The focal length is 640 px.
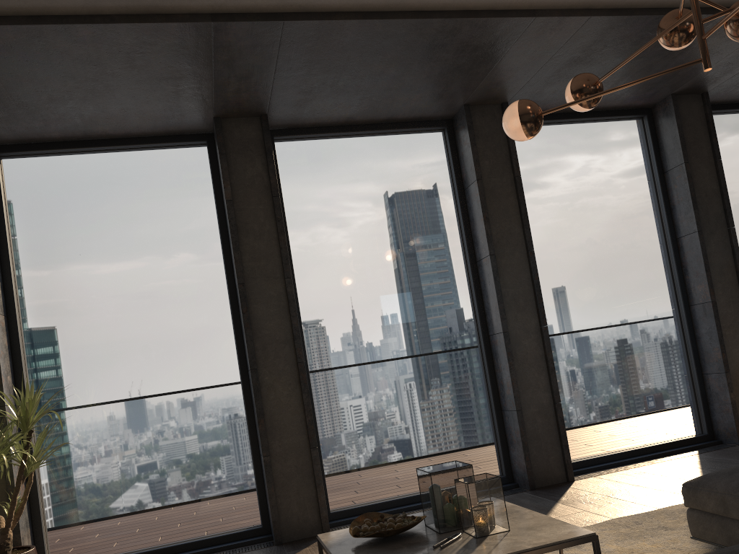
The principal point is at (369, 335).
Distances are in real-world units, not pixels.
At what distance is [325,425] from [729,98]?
4.67 metres

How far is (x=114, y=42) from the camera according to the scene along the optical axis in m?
3.41

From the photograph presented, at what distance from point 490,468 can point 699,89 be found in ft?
12.1

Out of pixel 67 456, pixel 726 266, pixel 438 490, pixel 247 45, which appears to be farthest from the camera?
pixel 726 266

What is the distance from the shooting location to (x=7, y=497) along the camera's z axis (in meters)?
3.96

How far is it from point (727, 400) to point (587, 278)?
1.52 metres

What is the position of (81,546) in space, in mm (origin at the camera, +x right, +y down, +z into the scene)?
(-1940, 1424, 4298)

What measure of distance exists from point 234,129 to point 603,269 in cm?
322

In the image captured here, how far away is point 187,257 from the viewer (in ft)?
15.3

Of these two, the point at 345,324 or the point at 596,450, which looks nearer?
the point at 345,324

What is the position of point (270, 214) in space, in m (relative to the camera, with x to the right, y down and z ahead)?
(-0.70, -0.86, 4.55)

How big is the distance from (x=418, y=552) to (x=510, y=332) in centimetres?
272

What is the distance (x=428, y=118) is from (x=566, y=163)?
50.6 inches

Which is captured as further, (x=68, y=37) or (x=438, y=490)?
(x=68, y=37)

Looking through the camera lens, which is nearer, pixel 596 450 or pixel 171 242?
pixel 171 242

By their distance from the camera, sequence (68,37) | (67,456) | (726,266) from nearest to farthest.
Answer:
1. (68,37)
2. (67,456)
3. (726,266)

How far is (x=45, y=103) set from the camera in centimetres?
394

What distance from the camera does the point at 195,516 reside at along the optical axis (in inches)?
177

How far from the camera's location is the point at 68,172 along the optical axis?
4.52 metres

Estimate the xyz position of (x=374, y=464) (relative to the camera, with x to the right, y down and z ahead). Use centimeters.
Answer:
(4, 98, 482)

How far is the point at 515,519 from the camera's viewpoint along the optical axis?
2747 mm

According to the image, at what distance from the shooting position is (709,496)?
9.00ft

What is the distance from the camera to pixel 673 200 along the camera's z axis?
557cm
